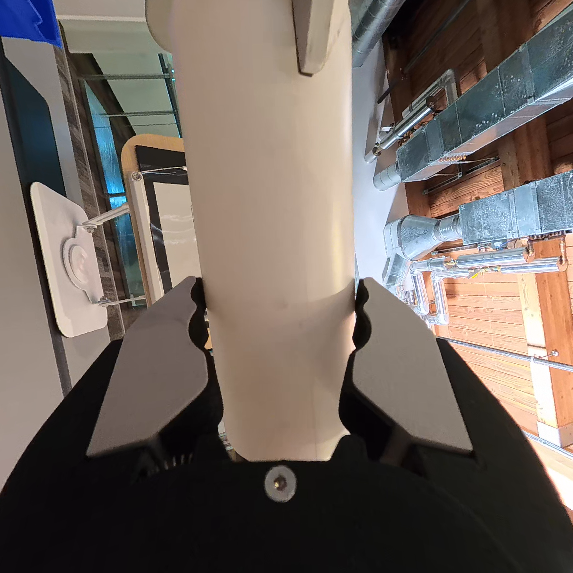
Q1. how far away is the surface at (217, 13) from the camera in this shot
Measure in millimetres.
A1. 84 millimetres

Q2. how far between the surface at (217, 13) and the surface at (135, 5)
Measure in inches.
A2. 139.9 inches

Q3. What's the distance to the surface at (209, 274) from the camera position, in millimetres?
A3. 111 millimetres

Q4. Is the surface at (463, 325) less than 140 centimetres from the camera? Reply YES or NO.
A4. NO

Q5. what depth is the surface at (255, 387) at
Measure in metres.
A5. 0.113 metres

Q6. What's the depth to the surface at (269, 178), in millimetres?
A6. 93 millimetres

